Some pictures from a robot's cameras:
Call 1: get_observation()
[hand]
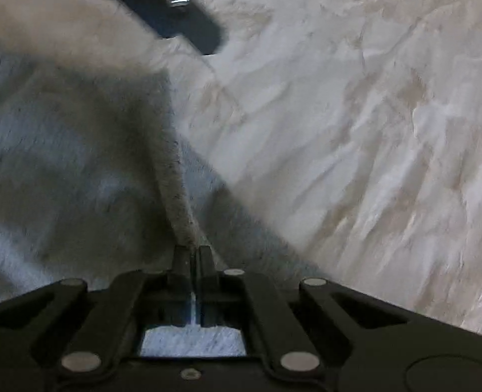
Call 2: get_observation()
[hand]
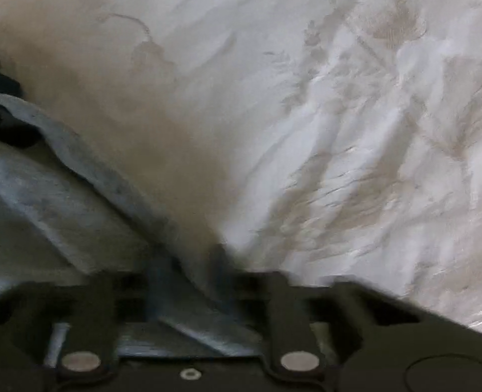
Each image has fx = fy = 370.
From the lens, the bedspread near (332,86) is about sixteen centimetres away.
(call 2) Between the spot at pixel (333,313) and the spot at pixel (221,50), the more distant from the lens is the spot at pixel (221,50).
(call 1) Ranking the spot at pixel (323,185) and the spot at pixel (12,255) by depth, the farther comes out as the spot at pixel (323,185).
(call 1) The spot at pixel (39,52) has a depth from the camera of thirty centimetres.
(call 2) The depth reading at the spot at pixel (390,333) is seven centimetres.
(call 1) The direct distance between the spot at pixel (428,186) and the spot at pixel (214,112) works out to fourteen centimetres.
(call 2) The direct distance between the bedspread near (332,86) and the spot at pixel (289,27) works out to four centimetres.
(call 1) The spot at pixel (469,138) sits twenty-two centimetres from the camera.
